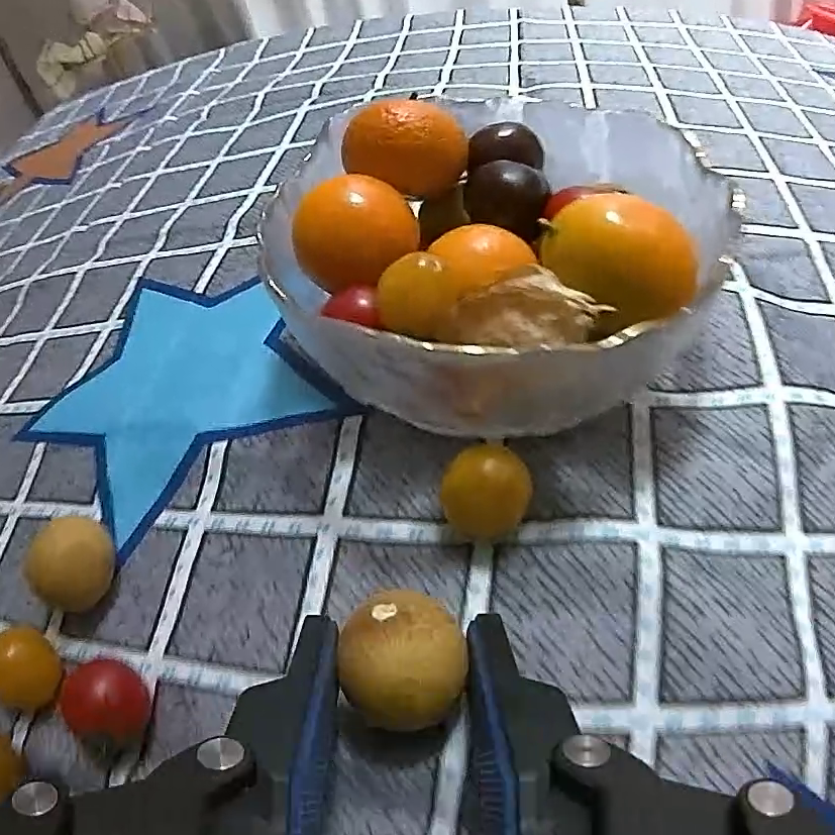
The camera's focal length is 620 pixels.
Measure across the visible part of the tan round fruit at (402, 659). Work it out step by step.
Real size ≈ 2.7 cm
Edge pixels: (402, 589), (402, 733)
Size in pixels = 733 − 589 = 144 px
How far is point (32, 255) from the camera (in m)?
0.285
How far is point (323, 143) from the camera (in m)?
0.170
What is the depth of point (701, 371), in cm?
15.8
